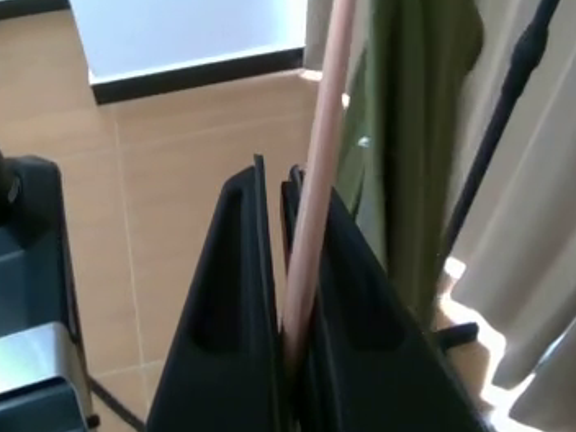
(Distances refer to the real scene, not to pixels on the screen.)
Operator: Please compute the straight-line distance between point (74,149) and point (17,87).
Robot: roughly 0.55 m
Operator: Which is farther away in this picture, point (17,87) or point (117,370)?
Robot: point (17,87)
Operator: What's the range from the camera to point (74,149)?
Robot: roughly 1.85 m
